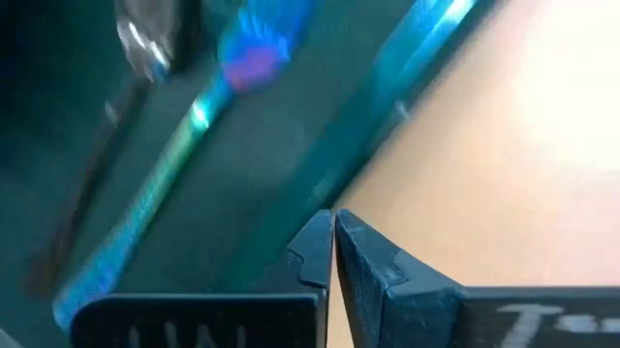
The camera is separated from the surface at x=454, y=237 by fourteen centimetres.
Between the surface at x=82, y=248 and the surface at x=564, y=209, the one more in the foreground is the surface at x=564, y=209.
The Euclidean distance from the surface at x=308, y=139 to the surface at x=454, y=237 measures eight centimetres.
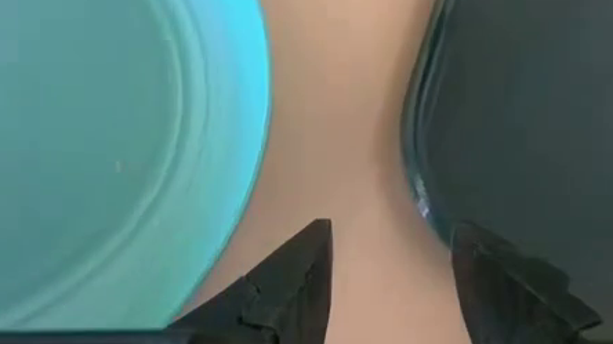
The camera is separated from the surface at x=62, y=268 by nineteen centimetres.
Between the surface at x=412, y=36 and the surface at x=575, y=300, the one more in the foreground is the surface at x=575, y=300.
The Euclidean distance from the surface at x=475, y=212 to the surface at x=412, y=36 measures eleven centimetres.
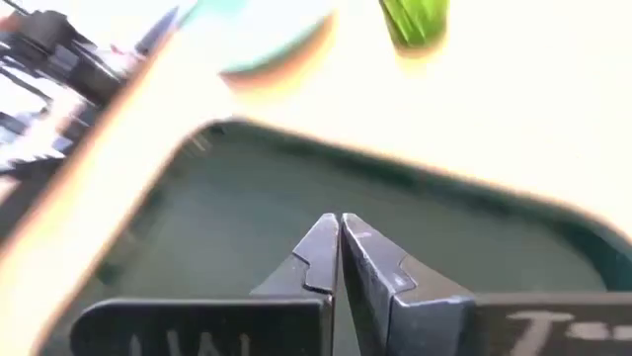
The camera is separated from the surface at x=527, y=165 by twenty-seven centimetres.
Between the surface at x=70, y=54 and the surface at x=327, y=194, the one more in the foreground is the surface at x=327, y=194.
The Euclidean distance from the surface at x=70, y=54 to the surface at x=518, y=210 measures sixty centimetres.
